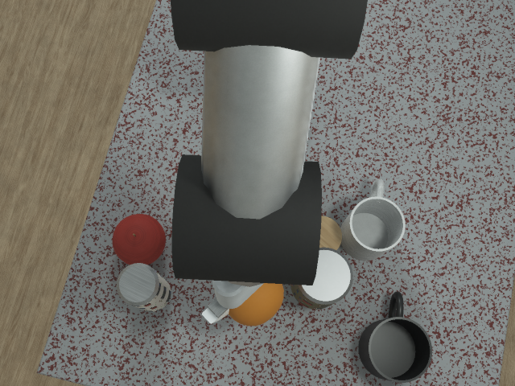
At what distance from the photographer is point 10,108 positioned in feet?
6.099

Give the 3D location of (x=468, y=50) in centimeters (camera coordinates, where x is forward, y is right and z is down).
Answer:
(100.0, 34.1, -23.1)

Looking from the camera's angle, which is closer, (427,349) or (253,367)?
(427,349)

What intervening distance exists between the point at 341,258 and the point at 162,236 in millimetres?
252

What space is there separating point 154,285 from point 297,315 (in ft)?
0.764

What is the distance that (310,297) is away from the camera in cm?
79.1

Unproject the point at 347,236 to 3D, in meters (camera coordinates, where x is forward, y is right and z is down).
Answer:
(0.861, 0.125, 0.060)

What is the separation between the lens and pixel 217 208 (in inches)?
19.17

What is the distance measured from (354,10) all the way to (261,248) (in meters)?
0.202

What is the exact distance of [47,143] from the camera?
1.835 metres

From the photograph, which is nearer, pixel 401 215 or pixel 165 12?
pixel 401 215

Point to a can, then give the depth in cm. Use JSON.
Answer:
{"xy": [326, 281], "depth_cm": 79.4}

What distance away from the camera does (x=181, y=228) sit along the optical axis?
0.486m

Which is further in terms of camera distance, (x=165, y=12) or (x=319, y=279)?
(x=165, y=12)

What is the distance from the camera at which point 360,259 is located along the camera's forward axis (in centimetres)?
90.5

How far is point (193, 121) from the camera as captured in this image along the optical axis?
960 mm

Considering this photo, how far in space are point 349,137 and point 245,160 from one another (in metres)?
0.533

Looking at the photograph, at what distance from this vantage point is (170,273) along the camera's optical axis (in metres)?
0.903
